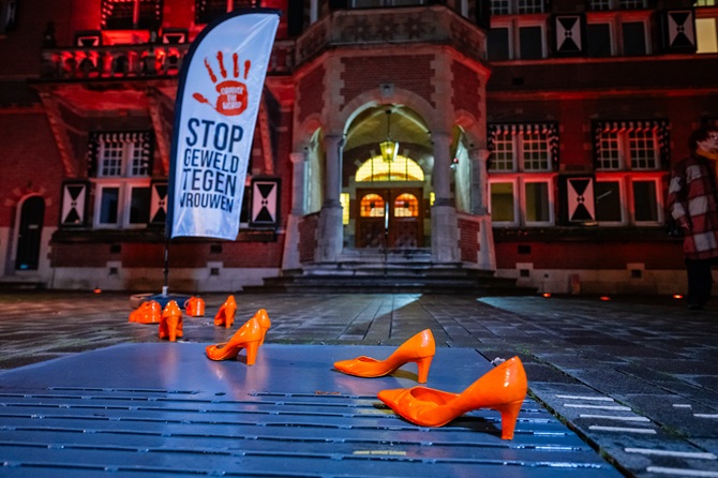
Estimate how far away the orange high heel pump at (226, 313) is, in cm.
362.7
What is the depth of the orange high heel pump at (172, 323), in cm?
286.3
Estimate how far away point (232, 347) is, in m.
2.088
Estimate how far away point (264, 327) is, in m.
2.221
